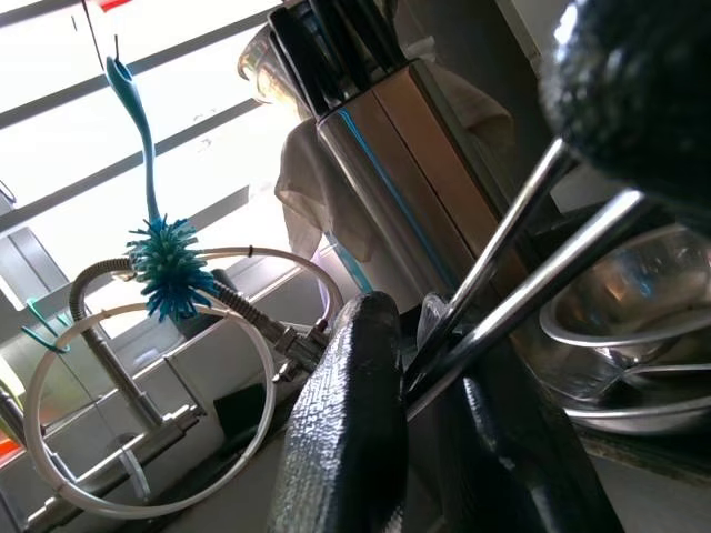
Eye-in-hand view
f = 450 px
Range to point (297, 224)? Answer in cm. 55.3
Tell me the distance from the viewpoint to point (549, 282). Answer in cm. 6.2
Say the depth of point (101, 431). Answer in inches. 19.2
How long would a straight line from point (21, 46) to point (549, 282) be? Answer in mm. 679
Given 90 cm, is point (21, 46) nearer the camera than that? yes
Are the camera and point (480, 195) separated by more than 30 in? no
